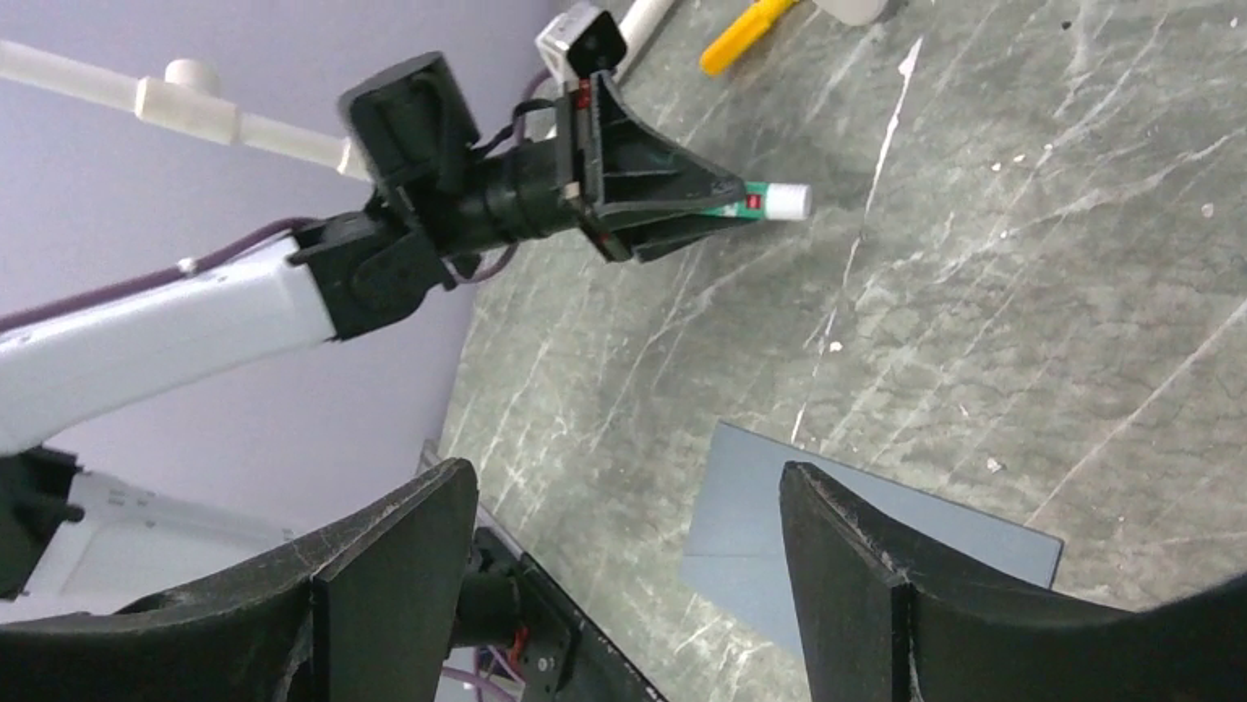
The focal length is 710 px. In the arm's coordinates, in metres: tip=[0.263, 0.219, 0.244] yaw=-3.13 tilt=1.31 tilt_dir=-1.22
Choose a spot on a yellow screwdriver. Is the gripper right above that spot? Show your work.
Yellow screwdriver: pixel (717, 64)
Where the gripper would land: (1088, 528)
Error right in the picture ≈ -0.178 m
Error up in the picture ≈ 0.333 m
Picture right, in the arm's axes = (cos(yaw), sin(yaw)) = (cos(-3.13), sin(-3.13)) = (-1.000, -0.012)
Picture up, in the arm's axes = (-sin(yaw), cos(yaw)) = (0.012, -1.000)
Move = error right * picture right + error up * picture up = -0.178 * (-1.000, -0.012) + 0.333 * (0.012, -1.000) = (0.182, -0.331) m
Goal = tip + move = (0.263, 0.219) + (0.182, -0.331) = (0.445, -0.112) m
Distance to move = sqrt(0.182^2 + (-0.331)^2) = 0.378 m
Lined up (within 0.02 m)? 0.378 >= 0.02, so no
